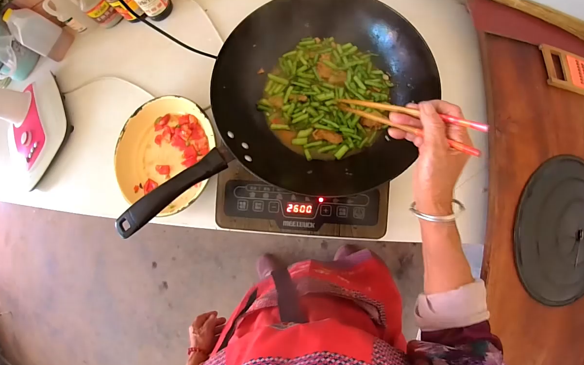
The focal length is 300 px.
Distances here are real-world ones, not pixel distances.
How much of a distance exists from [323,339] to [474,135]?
493 millimetres

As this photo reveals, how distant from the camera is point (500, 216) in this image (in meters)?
0.425

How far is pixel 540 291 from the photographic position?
387mm

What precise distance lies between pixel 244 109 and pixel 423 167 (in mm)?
268

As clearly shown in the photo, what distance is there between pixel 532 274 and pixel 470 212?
181 millimetres

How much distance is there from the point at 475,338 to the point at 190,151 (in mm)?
546

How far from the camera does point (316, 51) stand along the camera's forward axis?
0.461 metres

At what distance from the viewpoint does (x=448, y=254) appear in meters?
0.279

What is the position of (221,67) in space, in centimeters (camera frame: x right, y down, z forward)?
(-10.5, -17.0, 41.0)

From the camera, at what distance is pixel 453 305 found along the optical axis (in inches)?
10.39

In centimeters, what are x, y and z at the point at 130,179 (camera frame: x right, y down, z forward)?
(-33.6, -1.0, 55.7)

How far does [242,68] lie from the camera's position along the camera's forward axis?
43.2cm

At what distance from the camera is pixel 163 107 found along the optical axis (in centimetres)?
57.0

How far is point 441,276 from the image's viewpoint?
0.286 metres

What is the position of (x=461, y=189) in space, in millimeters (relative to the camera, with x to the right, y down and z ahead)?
(332, 11, 520)

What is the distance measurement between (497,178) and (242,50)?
478 millimetres

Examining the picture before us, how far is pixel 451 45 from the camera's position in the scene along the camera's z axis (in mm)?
523
